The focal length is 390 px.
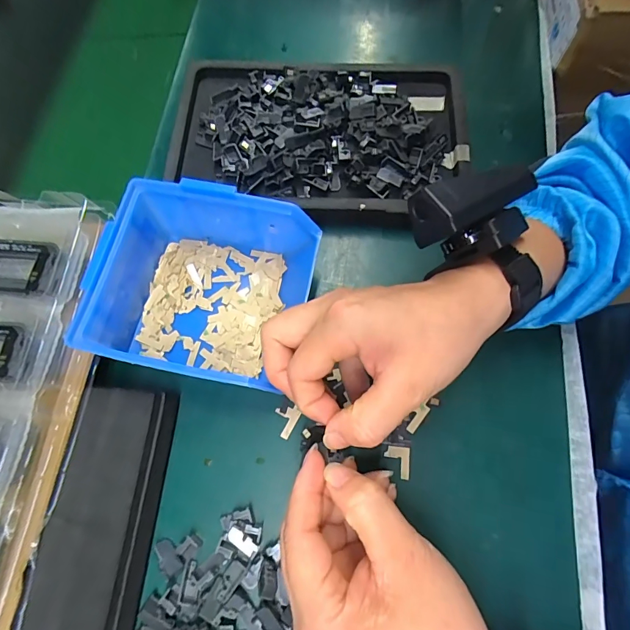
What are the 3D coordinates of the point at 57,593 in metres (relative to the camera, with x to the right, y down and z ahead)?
(-0.145, 0.157, 0.219)

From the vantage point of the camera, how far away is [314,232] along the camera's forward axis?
27.4 centimetres

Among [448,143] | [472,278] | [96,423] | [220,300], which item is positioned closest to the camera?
[472,278]

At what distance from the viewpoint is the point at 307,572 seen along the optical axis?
0.166m

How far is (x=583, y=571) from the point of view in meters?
0.241

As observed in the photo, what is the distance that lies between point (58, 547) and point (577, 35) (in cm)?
53.0

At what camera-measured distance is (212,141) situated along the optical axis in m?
0.328

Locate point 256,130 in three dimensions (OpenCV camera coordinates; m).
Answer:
(-0.049, -0.154, 0.326)

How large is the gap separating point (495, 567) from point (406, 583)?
11.4 cm

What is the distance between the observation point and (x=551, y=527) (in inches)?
9.64

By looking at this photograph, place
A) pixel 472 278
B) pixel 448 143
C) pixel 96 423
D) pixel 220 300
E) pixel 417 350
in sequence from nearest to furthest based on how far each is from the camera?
pixel 417 350
pixel 472 278
pixel 96 423
pixel 220 300
pixel 448 143

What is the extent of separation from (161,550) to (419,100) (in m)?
0.406

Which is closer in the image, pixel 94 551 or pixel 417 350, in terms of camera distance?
pixel 417 350

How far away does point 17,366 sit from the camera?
9.24 inches

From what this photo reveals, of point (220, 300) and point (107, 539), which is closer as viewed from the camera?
point (107, 539)

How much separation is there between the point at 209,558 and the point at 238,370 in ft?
0.398

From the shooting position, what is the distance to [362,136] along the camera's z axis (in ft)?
1.081

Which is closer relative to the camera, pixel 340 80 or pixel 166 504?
pixel 166 504

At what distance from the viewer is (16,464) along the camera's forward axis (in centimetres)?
21.8

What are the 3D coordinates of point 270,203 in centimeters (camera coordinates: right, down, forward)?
(-2.9, -7.4, 25.8)

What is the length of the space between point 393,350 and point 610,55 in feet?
1.174

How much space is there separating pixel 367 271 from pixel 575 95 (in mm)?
283

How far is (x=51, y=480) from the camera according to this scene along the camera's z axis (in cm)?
23.6
